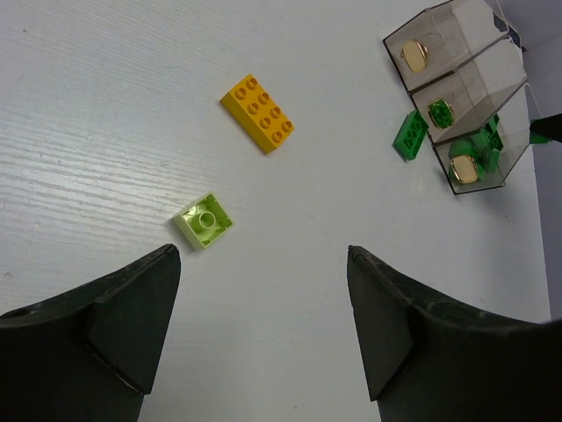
Prompt: Is the orange-yellow brick less than 420mm from where the fingers end?
(1) Yes (2) No
Response: (1)

